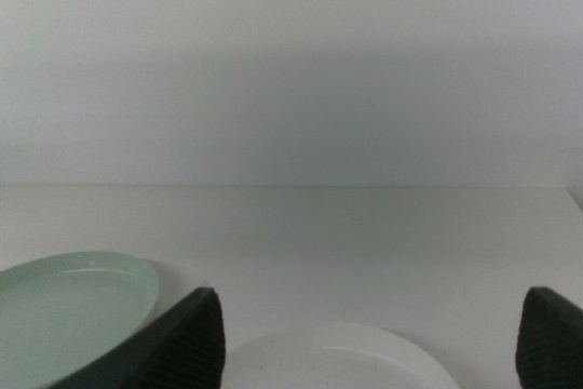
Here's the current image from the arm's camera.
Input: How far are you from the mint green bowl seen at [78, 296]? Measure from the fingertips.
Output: around 16.3 inches
